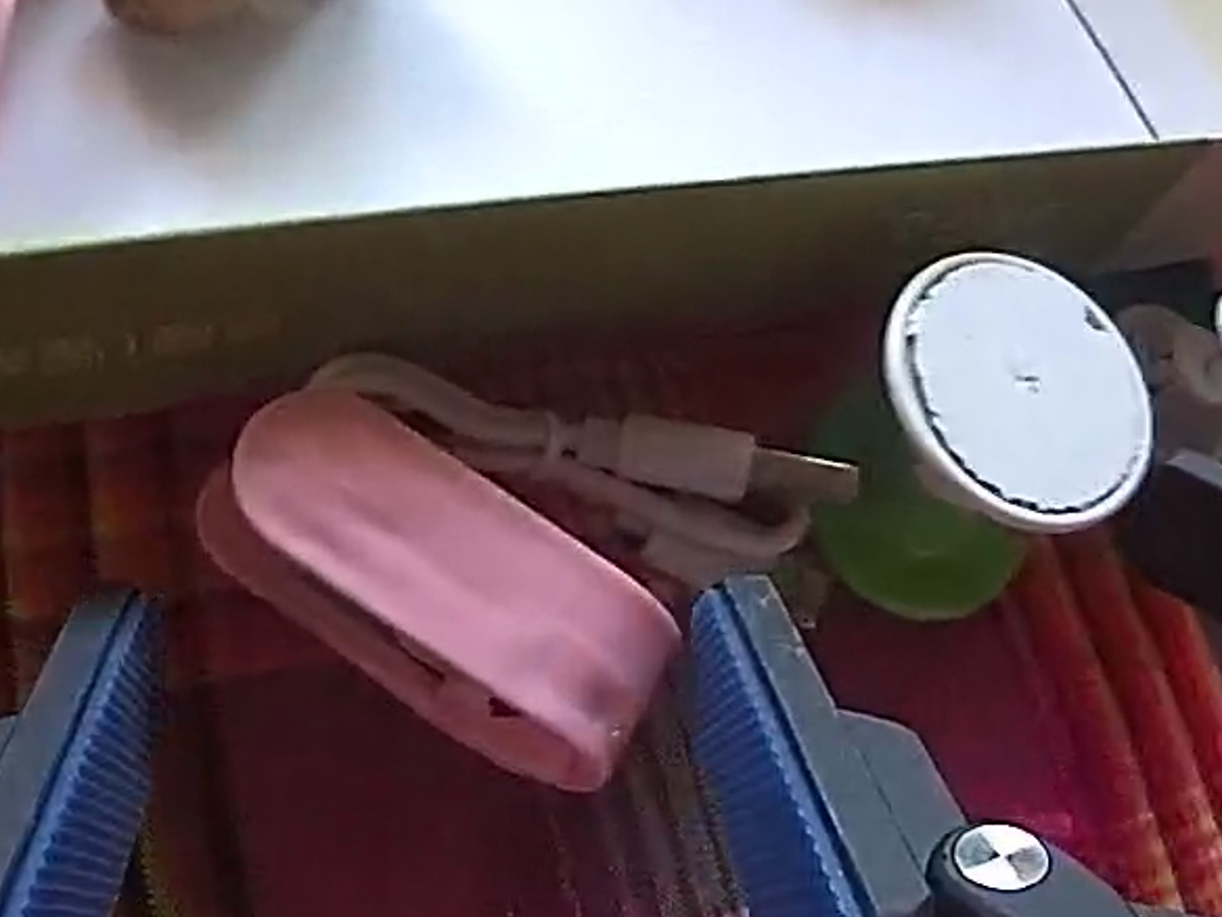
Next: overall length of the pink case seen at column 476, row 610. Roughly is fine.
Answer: 5 centimeters
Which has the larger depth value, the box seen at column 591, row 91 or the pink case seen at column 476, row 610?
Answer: the box
